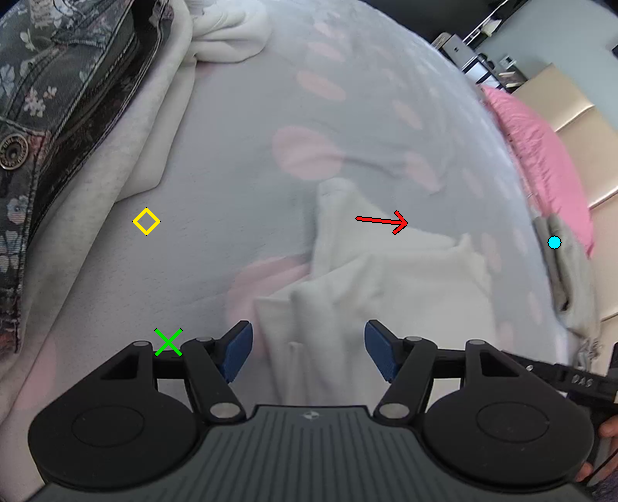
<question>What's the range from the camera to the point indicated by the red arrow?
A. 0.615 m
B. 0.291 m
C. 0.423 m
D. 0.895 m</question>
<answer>B</answer>
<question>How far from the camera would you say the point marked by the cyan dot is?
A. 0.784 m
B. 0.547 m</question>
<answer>B</answer>
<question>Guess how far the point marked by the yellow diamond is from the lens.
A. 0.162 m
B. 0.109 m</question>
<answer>A</answer>
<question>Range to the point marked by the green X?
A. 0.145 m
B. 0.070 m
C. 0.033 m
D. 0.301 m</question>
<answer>A</answer>
